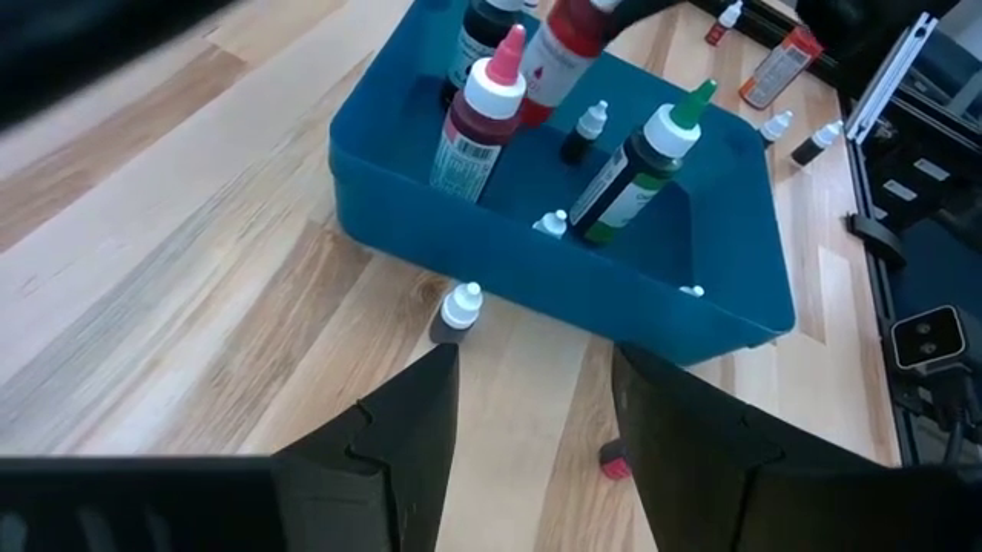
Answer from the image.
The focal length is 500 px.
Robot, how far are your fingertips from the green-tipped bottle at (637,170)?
about 19.8 centimetres
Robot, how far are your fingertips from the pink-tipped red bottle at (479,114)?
about 16.0 centimetres
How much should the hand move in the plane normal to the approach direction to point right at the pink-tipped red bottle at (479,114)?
left: 1.8 centimetres, then up: 4.9 centimetres
